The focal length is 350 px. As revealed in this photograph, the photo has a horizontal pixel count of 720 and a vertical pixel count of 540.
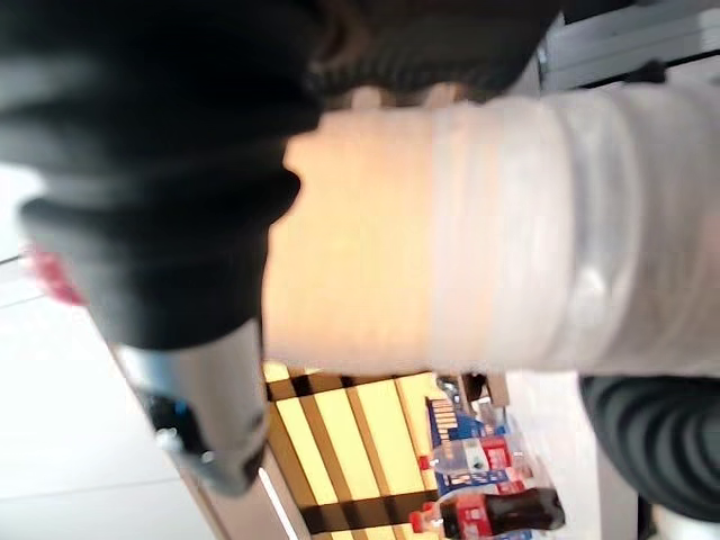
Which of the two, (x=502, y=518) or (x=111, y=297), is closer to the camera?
(x=111, y=297)

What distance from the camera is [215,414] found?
0.076 meters

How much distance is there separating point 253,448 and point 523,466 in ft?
2.602

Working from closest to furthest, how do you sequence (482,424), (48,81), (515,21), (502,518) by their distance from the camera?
1. (48,81)
2. (515,21)
3. (502,518)
4. (482,424)

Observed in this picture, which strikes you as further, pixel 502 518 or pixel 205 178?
pixel 502 518

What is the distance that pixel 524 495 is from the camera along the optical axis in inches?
23.53

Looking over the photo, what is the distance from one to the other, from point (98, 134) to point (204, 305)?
2.9 centimetres

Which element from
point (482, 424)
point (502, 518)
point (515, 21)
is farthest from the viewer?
point (482, 424)

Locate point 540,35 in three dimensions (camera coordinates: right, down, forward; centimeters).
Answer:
(4.1, -5.3, 7.4)

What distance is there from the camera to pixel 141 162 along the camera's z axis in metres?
0.045

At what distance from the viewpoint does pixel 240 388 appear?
75 mm

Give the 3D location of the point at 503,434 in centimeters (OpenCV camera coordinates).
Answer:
(33.8, 31.4, 75.7)

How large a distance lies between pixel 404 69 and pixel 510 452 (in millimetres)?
831

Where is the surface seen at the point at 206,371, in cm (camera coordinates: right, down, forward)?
(-2.7, 1.6, 6.8)

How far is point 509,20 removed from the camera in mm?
66

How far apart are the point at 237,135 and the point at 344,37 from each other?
28 millimetres

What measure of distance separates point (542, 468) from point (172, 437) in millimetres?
715

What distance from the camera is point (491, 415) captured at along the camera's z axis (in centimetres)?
84.0

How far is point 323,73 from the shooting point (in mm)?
68

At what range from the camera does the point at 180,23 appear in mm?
40

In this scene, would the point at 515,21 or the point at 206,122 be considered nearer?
the point at 206,122

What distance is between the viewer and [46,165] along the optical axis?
45 mm

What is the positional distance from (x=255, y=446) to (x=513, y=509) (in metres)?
0.665
